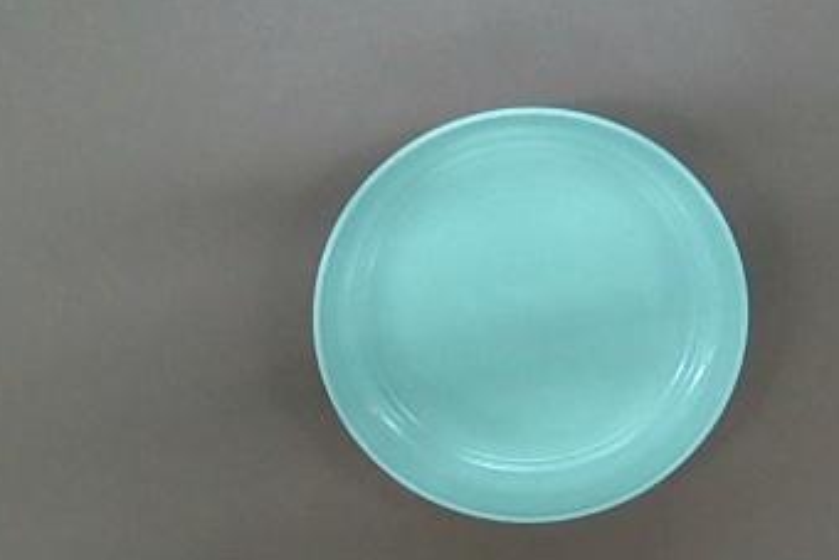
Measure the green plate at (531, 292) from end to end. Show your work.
Real size: about 19.7 cm
Edges: (314, 315), (746, 315)
Apparent size = 746 - 314 = 432 px
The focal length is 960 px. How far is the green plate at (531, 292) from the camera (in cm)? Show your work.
Depth = focal length * real size / apparent size = 960 * 19.7 / 432 = 43.8 cm
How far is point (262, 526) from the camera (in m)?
0.49
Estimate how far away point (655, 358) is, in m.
0.46
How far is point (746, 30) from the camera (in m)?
0.42
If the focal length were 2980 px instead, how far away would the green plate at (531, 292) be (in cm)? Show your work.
Depth = focal length * real size / apparent size = 2980 * 19.7 / 432 = 135.9 cm
